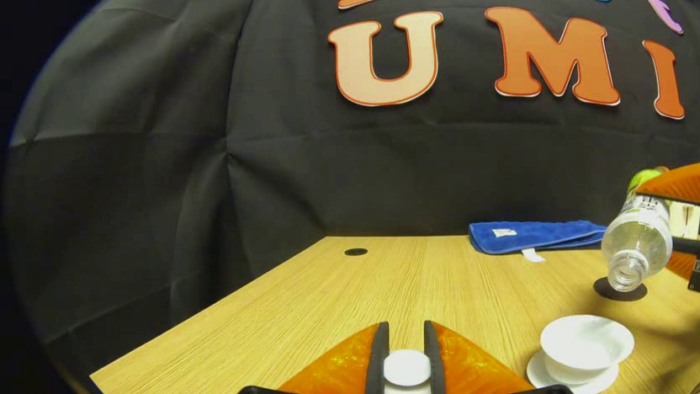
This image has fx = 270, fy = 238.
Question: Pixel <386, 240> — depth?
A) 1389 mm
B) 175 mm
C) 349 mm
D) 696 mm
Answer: D

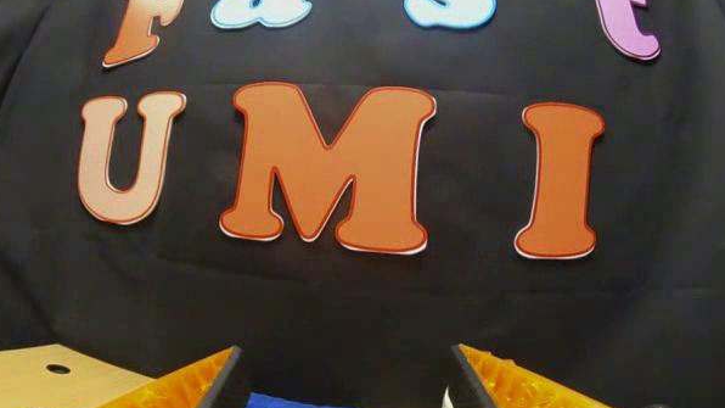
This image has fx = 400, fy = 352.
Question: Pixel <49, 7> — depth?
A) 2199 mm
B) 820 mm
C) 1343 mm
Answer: B

